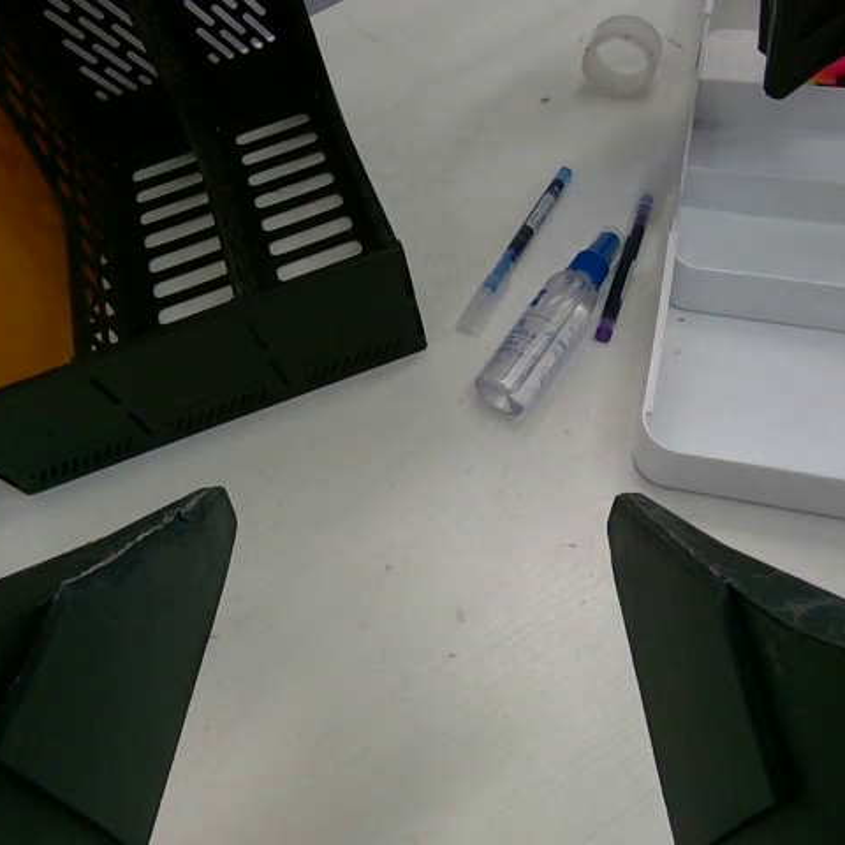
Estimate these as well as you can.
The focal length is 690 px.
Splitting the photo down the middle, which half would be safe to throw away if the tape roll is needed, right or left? left
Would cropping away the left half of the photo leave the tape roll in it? yes
